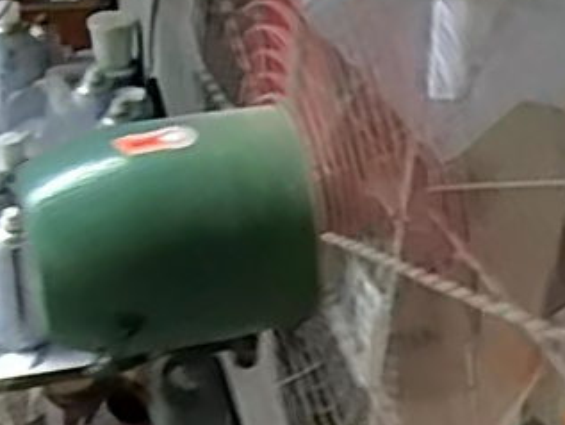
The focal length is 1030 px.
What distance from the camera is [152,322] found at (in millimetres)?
617

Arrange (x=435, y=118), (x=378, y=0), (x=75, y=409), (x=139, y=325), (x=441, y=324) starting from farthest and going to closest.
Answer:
(x=75, y=409), (x=441, y=324), (x=435, y=118), (x=378, y=0), (x=139, y=325)

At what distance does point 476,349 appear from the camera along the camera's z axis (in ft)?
4.63

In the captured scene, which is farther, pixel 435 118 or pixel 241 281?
pixel 435 118

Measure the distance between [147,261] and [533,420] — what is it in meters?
0.95

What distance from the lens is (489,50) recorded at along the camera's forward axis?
1.15 meters

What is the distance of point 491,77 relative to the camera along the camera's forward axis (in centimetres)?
117.6

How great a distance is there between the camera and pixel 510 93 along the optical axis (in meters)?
1.20

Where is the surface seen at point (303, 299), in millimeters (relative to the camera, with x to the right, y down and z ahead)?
(13, 54, 636)

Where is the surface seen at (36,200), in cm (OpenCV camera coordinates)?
(-15.1, -0.7, 63.3)

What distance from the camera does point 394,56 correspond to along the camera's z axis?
1.10 m

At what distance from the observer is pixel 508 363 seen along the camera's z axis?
4.645ft

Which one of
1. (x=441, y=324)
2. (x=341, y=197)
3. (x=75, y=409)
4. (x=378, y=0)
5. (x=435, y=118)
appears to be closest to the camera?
(x=341, y=197)

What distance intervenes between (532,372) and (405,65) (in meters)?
0.54

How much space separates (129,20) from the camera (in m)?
1.80

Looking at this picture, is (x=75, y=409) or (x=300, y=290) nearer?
(x=300, y=290)

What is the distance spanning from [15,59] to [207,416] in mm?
665

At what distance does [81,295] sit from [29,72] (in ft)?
3.11

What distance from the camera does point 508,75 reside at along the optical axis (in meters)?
1.18

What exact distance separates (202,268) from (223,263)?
0.01 metres

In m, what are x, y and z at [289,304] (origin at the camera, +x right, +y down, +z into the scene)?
(0.004, 0.057, 0.637)

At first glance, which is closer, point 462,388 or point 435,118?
point 435,118

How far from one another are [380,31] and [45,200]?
0.55 metres
